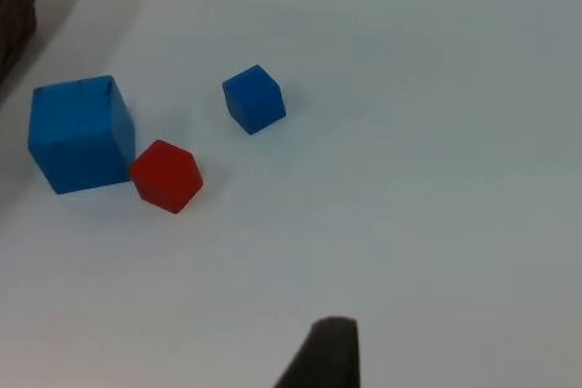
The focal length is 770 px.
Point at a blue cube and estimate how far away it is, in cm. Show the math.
Position in the image: (80, 126)
Edges: (71, 82), (90, 187)
Size in the image = √((90 - 71)² + (187 - 82)²) = 107 px
Real size ≈ 6.7 cm
Depth = focal length · real size / size in the image = 770 · 6.7 / 107 = 48.2 cm
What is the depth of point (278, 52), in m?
0.577
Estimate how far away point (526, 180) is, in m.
0.489
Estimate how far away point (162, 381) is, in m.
0.413
